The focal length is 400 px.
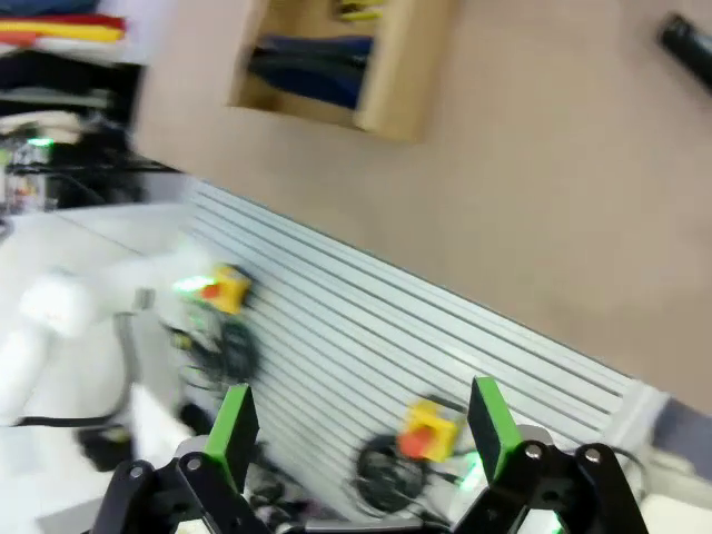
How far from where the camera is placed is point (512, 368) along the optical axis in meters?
0.53

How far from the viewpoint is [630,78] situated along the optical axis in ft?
0.91

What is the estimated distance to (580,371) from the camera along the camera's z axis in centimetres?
46.9

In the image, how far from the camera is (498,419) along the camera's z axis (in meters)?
0.11

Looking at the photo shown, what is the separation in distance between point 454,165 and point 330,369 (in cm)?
45.9

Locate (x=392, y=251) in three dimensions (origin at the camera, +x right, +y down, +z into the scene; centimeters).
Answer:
(4.0, -2.6, 45.6)

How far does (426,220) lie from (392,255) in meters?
0.06

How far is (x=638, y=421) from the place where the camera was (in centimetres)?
42.4

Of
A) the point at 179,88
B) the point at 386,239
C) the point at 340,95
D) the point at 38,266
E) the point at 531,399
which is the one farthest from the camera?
the point at 38,266

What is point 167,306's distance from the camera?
813mm

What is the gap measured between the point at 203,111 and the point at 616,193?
639mm

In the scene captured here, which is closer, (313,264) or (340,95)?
(340,95)

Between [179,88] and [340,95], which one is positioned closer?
[340,95]

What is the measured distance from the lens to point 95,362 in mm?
1694

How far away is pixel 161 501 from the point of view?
8.4cm

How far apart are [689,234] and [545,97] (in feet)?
0.61

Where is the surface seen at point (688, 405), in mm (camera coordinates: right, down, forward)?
(322, 127, 283)

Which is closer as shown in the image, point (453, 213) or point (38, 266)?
point (453, 213)

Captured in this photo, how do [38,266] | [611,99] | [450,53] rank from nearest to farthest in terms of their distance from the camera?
[611,99], [450,53], [38,266]

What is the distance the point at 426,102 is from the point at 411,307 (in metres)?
0.31

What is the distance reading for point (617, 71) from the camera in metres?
0.28

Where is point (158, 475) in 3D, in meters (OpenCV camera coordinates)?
(-0.053, 0.053, 0.089)
